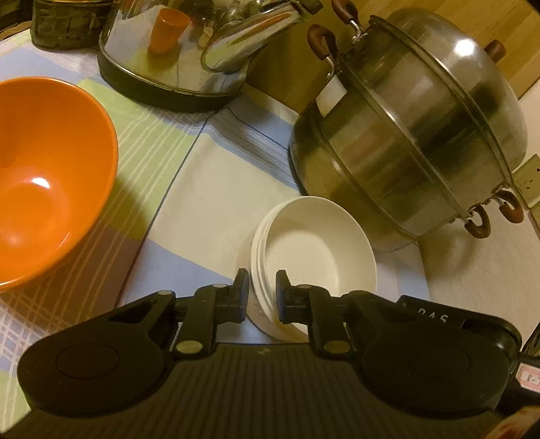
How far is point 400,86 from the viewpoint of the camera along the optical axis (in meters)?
0.190

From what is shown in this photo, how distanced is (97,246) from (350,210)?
0.245m

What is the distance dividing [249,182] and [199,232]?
0.296 feet

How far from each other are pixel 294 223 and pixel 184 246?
0.094m

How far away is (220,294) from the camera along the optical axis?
10.2 centimetres

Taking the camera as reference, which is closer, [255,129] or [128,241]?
[128,241]

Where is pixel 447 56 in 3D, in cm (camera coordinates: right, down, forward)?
(16.9, -14.5, 15.1)

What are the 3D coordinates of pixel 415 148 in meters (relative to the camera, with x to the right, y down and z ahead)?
(0.137, -0.059, 0.192)

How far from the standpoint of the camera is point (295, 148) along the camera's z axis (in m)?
0.311

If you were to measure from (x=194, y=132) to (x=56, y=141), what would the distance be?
161 millimetres

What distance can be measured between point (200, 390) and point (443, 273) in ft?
1.617

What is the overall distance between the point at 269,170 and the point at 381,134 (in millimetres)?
141

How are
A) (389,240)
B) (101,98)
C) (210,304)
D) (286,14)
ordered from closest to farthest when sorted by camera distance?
(210,304) < (286,14) < (101,98) < (389,240)

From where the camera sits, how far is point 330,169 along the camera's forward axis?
264 mm

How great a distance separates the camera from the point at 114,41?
0.663 feet

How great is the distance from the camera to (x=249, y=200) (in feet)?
0.853

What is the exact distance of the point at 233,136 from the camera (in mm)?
301

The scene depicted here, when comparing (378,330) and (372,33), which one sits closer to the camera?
(378,330)

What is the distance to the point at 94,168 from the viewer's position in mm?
126

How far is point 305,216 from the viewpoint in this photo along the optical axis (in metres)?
0.214

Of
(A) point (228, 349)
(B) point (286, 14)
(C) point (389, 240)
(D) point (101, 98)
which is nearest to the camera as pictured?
(A) point (228, 349)

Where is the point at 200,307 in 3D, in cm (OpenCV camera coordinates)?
(-2.3, 3.3, 8.4)

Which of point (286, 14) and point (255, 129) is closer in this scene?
point (286, 14)
